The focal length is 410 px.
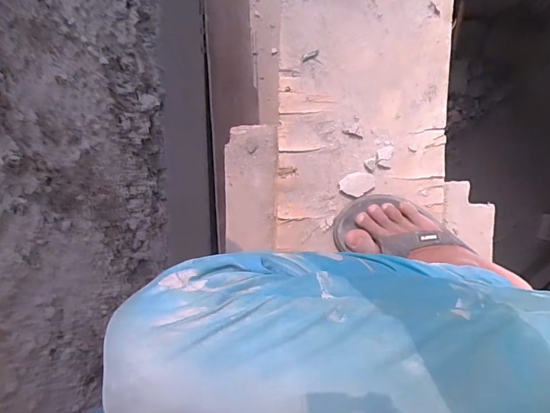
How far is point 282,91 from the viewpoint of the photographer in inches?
22.46

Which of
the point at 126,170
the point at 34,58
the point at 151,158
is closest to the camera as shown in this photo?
the point at 34,58

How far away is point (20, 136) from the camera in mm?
316

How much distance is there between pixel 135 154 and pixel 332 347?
0.463 meters

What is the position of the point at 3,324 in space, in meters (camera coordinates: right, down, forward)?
(-0.189, 0.082, 0.285)

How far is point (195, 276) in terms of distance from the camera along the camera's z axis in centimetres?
27.1

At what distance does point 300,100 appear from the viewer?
575 millimetres

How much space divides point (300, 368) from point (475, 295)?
0.160 m

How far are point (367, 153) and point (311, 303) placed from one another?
370 mm

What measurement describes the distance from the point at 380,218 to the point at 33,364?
0.432 m

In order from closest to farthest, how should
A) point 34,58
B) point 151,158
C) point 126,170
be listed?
point 34,58 < point 126,170 < point 151,158

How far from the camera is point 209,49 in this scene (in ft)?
5.187

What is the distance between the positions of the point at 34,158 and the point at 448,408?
35.6cm

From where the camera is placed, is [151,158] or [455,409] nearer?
[455,409]

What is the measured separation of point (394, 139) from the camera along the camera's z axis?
0.597 meters

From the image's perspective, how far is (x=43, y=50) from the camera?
0.369m

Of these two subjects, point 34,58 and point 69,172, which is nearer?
point 34,58

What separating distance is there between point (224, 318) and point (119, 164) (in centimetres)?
37.3

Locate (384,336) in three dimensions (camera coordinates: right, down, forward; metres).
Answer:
(0.068, 0.081, 0.255)

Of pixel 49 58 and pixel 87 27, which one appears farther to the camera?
pixel 87 27

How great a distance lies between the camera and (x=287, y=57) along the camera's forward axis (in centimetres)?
56.3

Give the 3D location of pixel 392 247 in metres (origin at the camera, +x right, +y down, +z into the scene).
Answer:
(0.157, 0.054, 0.548)

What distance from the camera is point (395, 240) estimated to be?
54.8 cm
